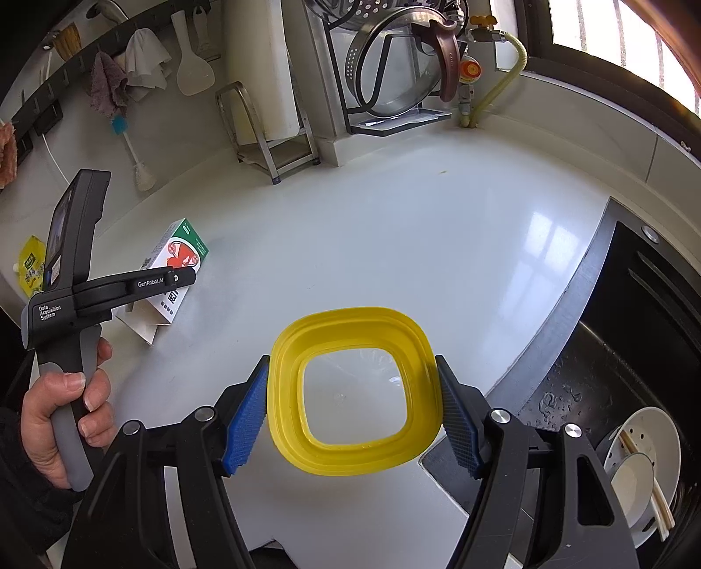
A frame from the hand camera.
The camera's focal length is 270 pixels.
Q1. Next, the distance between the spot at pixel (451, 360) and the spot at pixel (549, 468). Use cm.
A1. approximately 10.6 centimetres

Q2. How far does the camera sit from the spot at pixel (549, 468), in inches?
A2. approximately 2.1 inches

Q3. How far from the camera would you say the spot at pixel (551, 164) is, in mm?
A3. approximately 304 millimetres

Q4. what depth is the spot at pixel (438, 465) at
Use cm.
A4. approximately 11.9 centimetres

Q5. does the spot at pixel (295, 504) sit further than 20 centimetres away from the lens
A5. no

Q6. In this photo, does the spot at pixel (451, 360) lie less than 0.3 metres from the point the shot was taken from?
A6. yes

